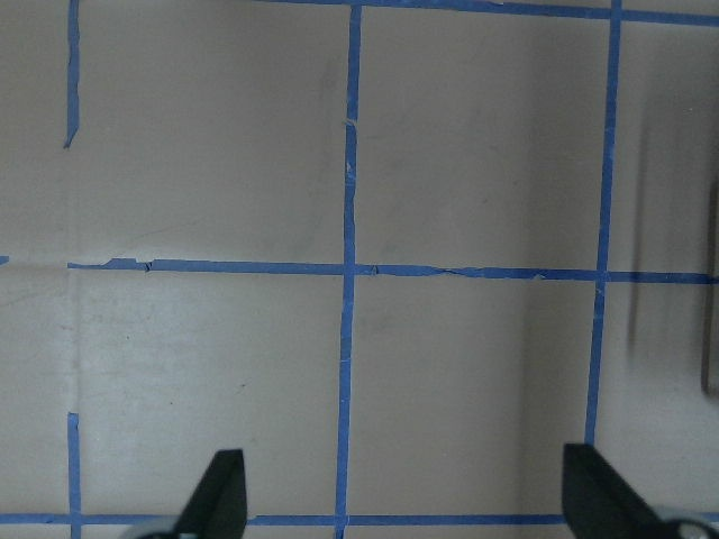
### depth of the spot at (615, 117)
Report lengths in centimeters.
47.5 cm

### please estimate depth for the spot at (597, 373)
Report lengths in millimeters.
494 mm

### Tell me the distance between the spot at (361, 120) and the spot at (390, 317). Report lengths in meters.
0.180 m

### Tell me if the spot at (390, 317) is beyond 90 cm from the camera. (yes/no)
no

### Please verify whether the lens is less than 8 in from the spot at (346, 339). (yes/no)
no

